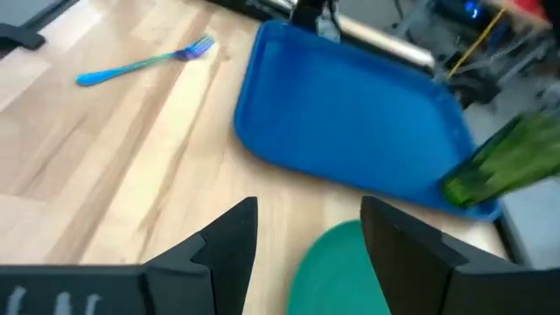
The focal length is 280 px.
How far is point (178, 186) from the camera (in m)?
0.303
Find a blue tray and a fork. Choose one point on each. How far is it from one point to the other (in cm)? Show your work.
Blue tray: at (345, 117), depth ≈ 46.6 cm
Fork: at (187, 53), depth ≈ 42.4 cm
Difference in the image plane ≈ 26.2 cm
Depth difference = 46.6 - 42.4 = 4.2 cm
Distance = √(difference in the image plane² + depth difference²) = √(26.2² + 4.2²) = 26.5 cm
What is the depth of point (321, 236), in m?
0.302
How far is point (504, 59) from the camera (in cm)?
274.3
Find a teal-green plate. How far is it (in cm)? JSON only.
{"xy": [335, 285], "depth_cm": 29.4}
